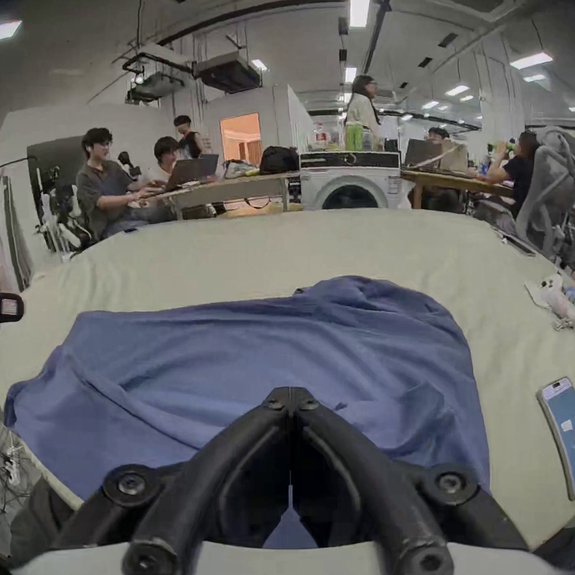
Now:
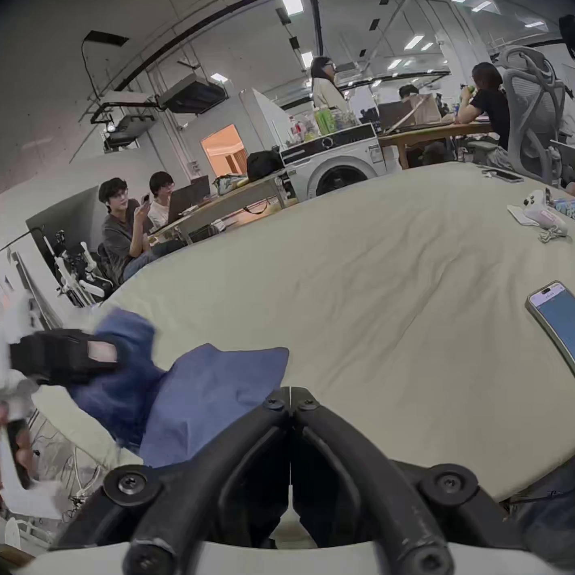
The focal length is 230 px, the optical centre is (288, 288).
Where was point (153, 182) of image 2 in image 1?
[159, 145]
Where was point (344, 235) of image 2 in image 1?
[356, 263]
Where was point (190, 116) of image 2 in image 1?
[218, 92]
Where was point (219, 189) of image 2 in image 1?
[226, 172]
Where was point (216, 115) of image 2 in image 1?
[244, 100]
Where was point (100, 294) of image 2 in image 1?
[76, 243]
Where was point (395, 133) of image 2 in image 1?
[418, 170]
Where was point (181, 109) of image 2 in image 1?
[212, 83]
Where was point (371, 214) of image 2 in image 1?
[386, 247]
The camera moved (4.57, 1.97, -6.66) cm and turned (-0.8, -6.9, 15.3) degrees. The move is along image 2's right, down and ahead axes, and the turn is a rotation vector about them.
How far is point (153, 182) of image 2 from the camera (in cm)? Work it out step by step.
Same point in image 1: (159, 145)
Lens distortion: too large to triangulate
Estimated depth ≈ 163.9 cm
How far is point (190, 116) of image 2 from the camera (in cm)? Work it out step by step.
Same point in image 1: (218, 92)
Lens distortion: too large to triangulate
Estimated depth ≈ 487.5 cm
